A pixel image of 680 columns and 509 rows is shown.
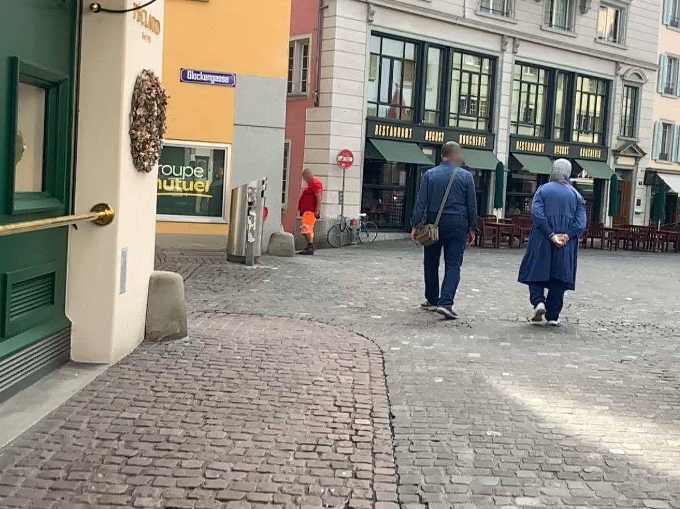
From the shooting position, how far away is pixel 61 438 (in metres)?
4.32

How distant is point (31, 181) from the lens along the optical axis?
4988 millimetres

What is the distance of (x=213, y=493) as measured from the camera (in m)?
3.77

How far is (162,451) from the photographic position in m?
4.27

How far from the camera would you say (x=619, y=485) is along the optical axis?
12.9 ft

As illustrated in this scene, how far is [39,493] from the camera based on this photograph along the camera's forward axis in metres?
3.65

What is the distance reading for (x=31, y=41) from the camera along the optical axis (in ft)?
16.1

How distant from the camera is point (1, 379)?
4655 millimetres

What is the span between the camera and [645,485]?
393 centimetres
